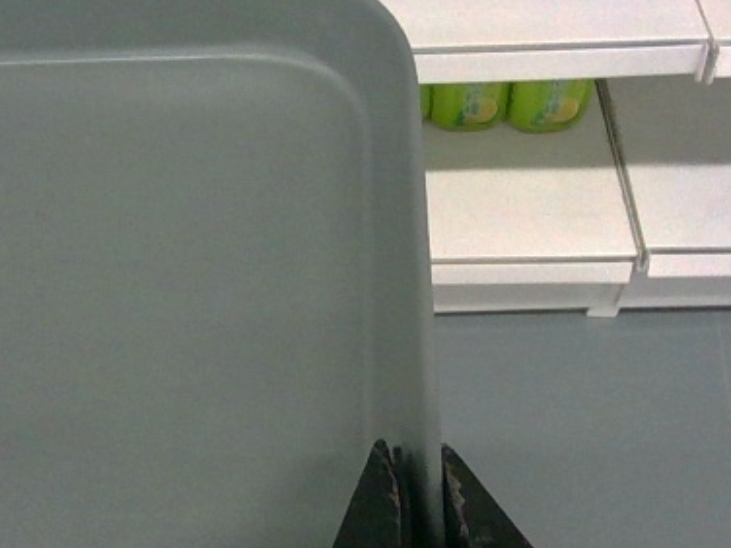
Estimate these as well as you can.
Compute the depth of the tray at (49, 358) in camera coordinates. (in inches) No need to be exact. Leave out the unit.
5
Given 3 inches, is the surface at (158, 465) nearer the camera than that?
no
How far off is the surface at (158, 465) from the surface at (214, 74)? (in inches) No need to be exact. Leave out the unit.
3
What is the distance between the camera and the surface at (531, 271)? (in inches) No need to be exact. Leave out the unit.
36
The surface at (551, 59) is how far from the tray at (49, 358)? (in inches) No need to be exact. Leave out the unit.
27
